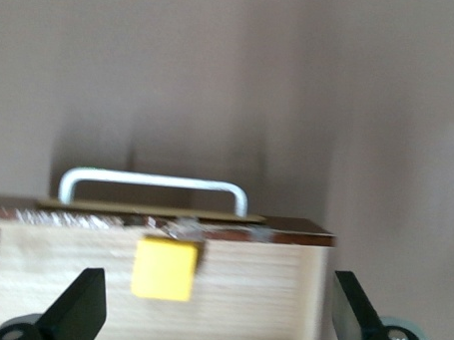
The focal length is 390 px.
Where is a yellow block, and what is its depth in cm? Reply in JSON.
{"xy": [165, 261], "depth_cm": 34.1}
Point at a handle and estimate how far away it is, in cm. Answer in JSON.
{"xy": [76, 174], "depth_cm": 44.6}
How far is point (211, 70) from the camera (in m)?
0.503
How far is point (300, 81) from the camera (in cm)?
51.8
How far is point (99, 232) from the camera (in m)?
0.377
